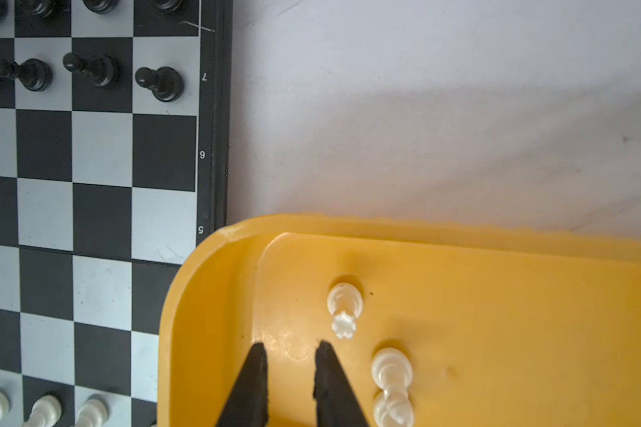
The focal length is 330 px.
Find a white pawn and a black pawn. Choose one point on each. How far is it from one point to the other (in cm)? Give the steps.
White pawn: pixel (94, 415), depth ≈ 17.9 cm
Black pawn: pixel (163, 80), depth ≈ 15.3 cm
Offset across the image ≈ 17.0 cm
Depth offset = 17.9 - 15.3 = 2.6 cm
Straight-line distance = sqrt(offset across the image^2 + depth offset^2) = sqrt(17.0^2 + 2.6^2) = 17.2 cm
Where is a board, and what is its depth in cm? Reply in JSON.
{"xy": [21, 211], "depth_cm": 18.6}
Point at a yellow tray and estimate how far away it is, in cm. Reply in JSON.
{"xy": [591, 351], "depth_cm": 15.3}
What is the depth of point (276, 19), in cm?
17.2
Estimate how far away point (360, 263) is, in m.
0.170
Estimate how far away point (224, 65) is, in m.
0.157
